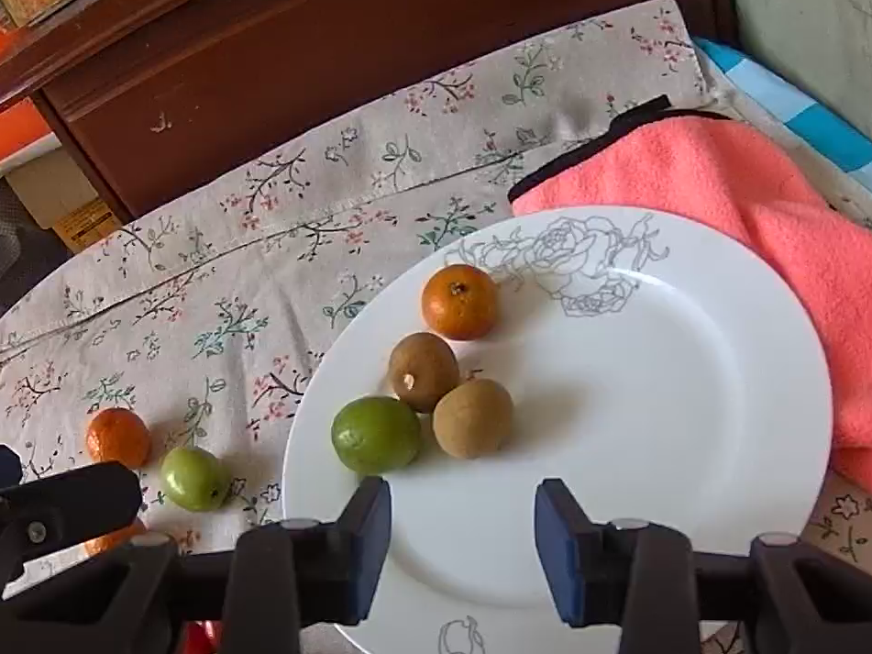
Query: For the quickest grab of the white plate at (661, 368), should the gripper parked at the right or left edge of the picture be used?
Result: Right.
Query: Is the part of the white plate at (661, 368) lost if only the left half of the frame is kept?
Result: Yes.
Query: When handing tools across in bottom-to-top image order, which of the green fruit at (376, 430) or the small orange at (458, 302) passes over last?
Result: The small orange.
